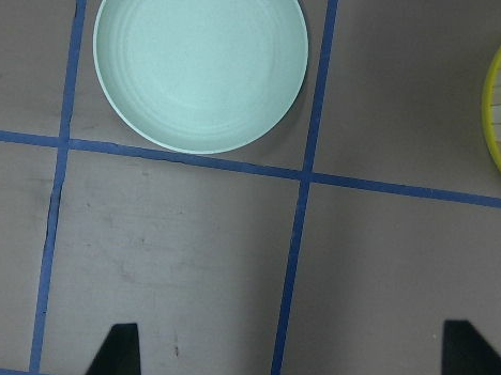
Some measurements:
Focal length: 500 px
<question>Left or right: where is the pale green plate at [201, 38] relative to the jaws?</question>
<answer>left</answer>
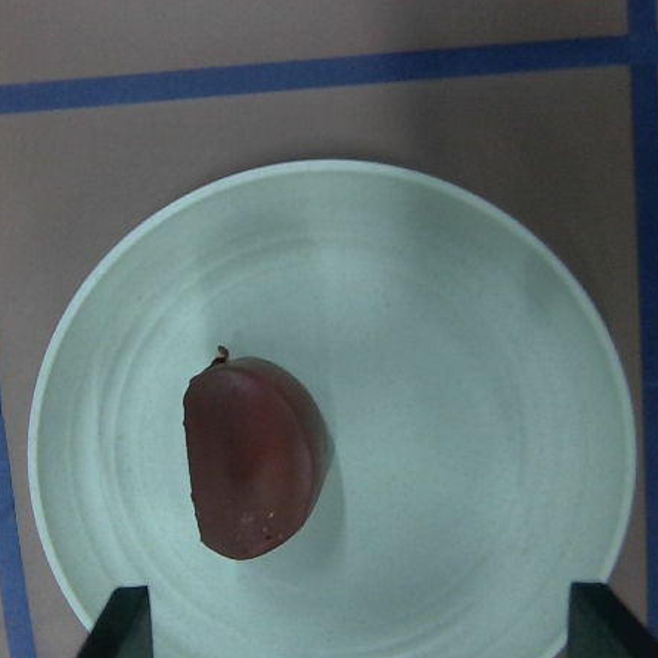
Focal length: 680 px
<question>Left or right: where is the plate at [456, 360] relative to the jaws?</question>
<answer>right</answer>
